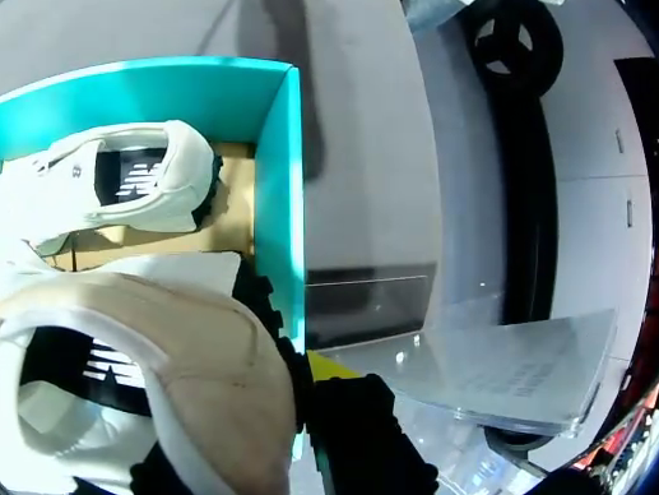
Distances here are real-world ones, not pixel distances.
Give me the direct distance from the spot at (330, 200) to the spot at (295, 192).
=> approximately 0.167 meters
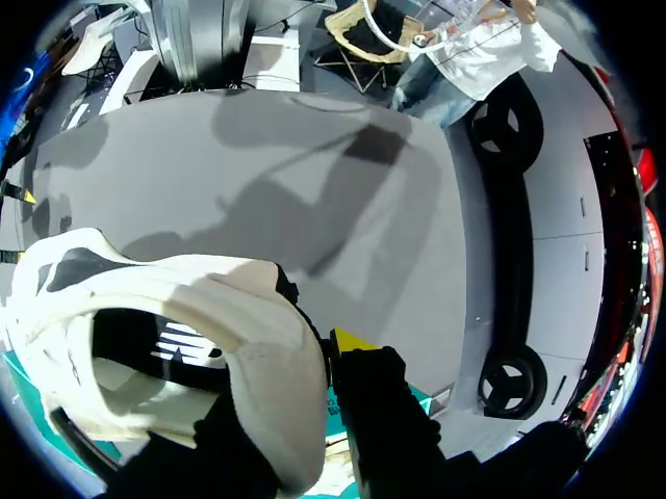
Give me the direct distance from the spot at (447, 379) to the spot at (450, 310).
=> approximately 0.231 meters
